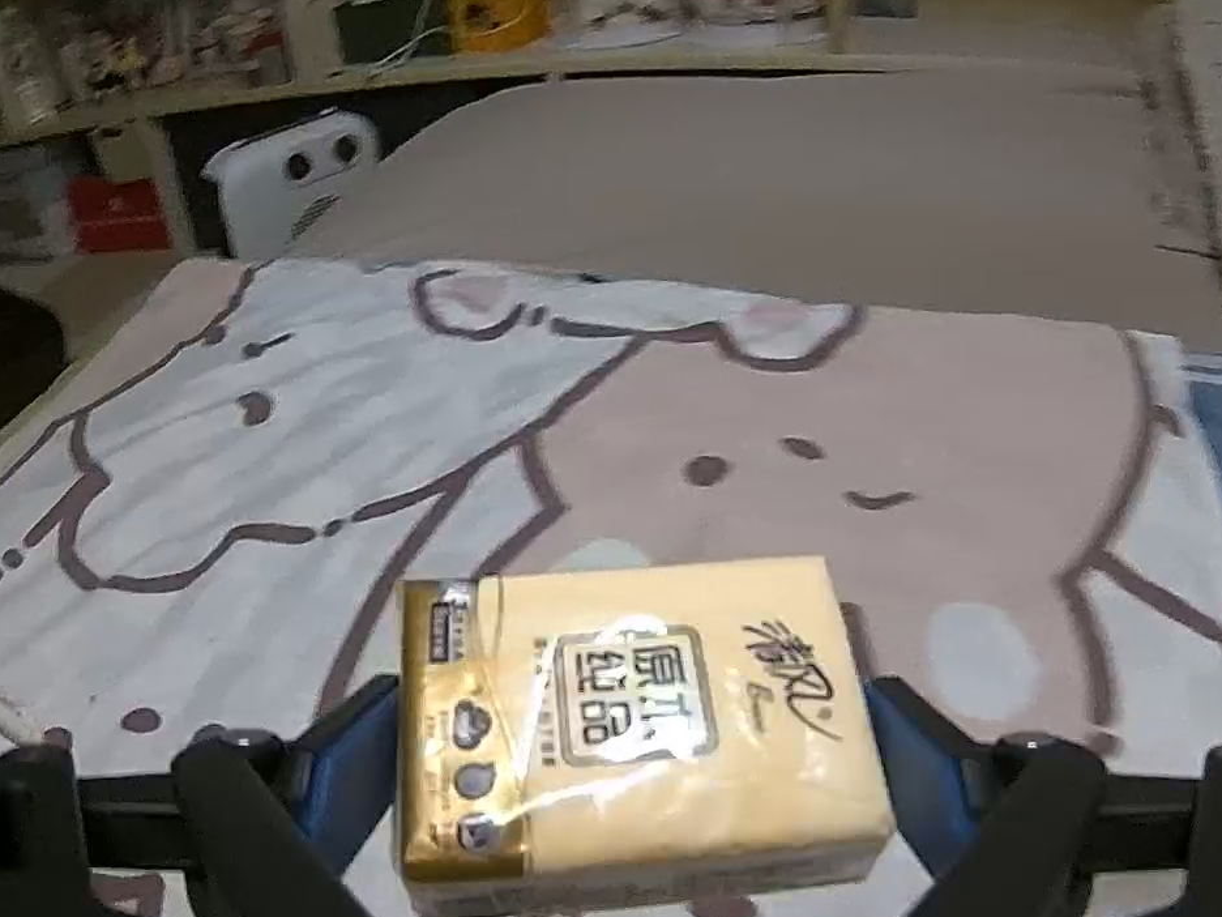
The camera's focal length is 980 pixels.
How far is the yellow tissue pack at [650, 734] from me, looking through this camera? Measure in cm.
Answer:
11.9
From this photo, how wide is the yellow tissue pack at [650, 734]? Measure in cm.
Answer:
6.0
